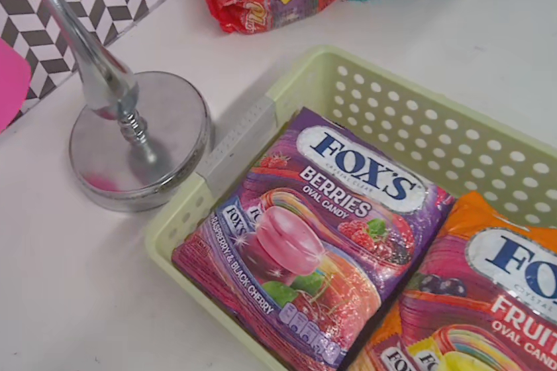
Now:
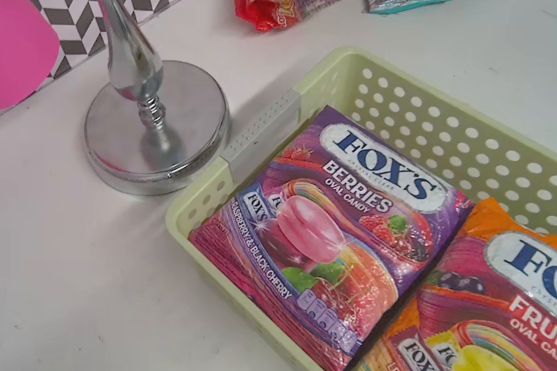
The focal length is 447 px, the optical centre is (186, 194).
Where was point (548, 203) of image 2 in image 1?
[535, 190]
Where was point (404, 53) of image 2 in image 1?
[386, 39]
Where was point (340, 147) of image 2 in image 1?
[317, 151]
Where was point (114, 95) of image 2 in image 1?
[92, 115]
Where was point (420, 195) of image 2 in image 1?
[399, 195]
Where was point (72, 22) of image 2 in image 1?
[51, 41]
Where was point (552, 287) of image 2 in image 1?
[535, 284]
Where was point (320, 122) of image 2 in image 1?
[297, 126]
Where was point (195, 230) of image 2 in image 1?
[177, 249]
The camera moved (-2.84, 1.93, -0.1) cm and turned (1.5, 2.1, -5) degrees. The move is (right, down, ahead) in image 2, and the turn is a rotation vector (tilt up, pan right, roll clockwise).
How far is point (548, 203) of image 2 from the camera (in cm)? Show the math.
Match in image 1: (535, 190)
Lens distortion: small
Corrected for the turn = (535, 190) rotated by (-1.5, -2.1, 5) degrees = (508, 231)
Shift in x = 508 − 548 = -40 px
Pixels from centre = 508 − 186 = 322 px
Depth = (focal length × move right − pixels from centre × move ahead) / shift = (447 × (-2.84) − 322 × (-0.1)) / (-40) = (-1269.48 − (-32.2)) / (-40) = -1237.28 / (-40) = 30.9 cm
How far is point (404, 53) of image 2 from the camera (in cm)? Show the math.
Match in image 1: (386, 39)
Lens distortion: small, but non-square pixels can throw off triangulation
Depth ≈ 45.6 cm
